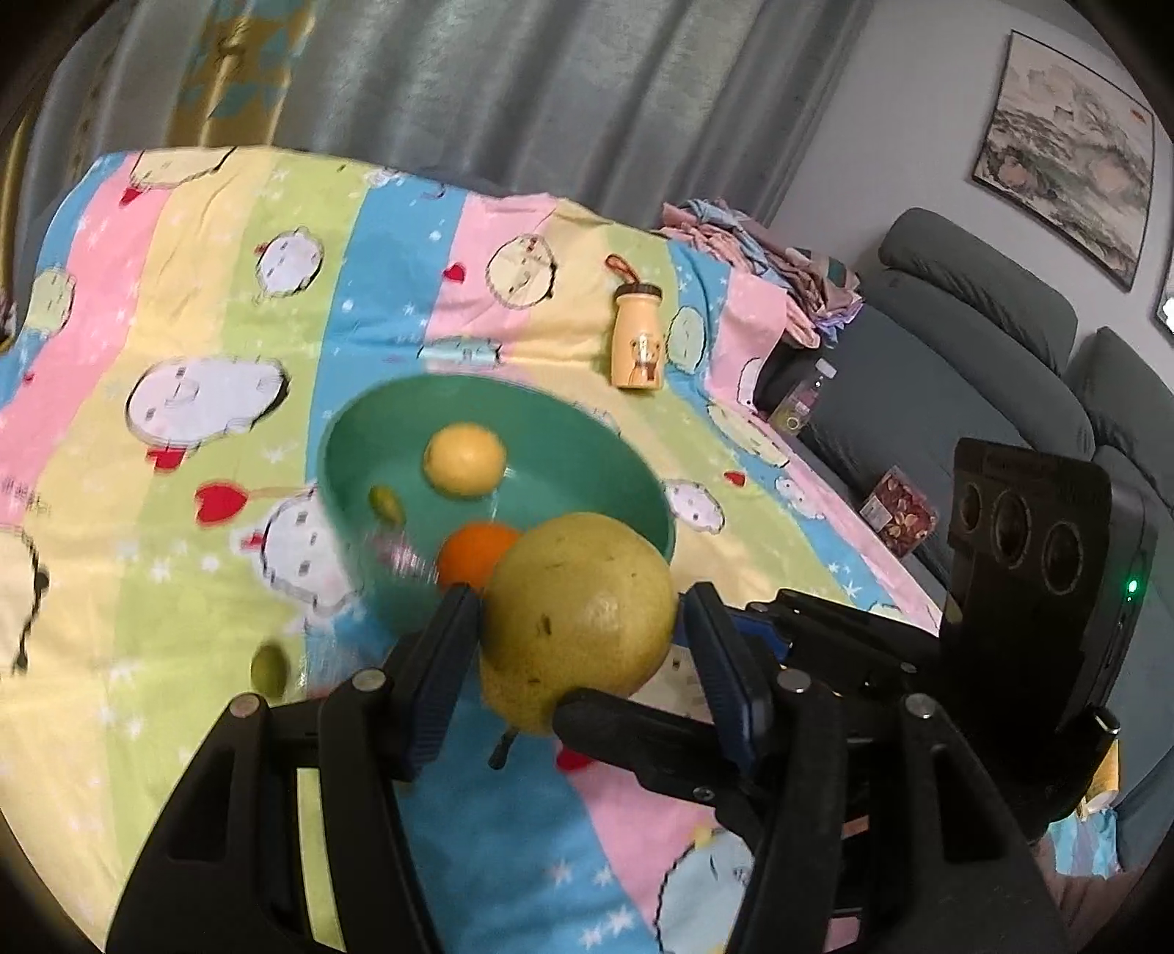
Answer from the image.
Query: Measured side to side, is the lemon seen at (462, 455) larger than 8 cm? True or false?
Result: False
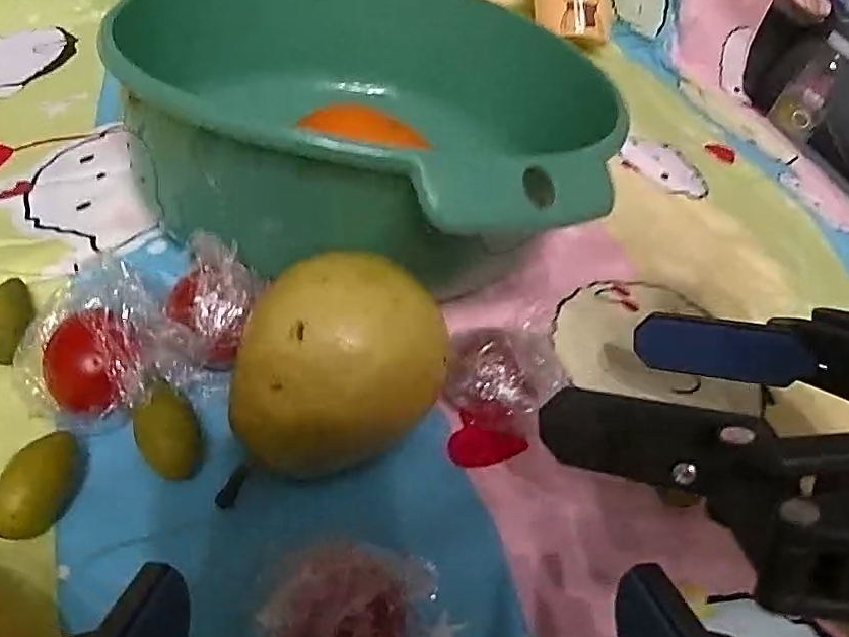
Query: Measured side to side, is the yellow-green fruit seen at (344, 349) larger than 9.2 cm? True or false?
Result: False
